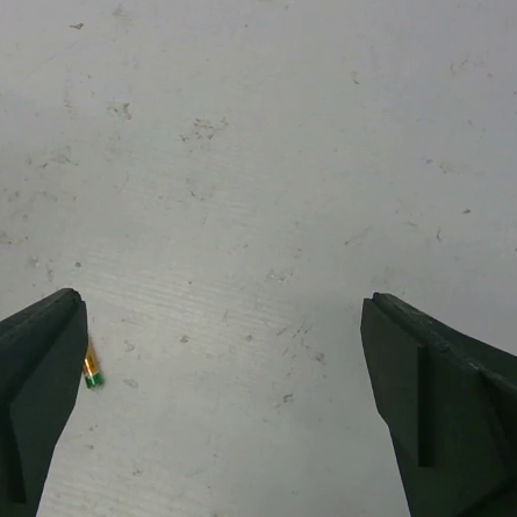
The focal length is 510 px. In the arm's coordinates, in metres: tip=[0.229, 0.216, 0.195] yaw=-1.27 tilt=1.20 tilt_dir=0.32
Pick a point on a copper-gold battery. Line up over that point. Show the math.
Copper-gold battery: at (94, 377)
Spot straight below the gripper: (241, 359)
Offset right in the image ≈ -0.095 m
Offset up in the image ≈ -0.011 m
Image right, in the arm's axes = (cos(yaw), sin(yaw)) = (cos(-1.27), sin(-1.27)) = (0.296, -0.955)
Image up, in the arm's axes = (-sin(yaw), cos(yaw)) = (0.955, 0.296)
Move = offset right * image right + offset up * image up = -0.095 * (0.296, -0.955) + (-0.011) * (0.955, 0.296) = (-0.039, 0.087) m
New position = tip + move = (0.229, 0.216) + (-0.039, 0.087) = (0.190, 0.303) m
Distance to move = sqrt((-0.039)^2 + 0.087^2) = 0.095 m
Lined up to begin with (within 0.02 m)? 0.095 >= 0.02, so no
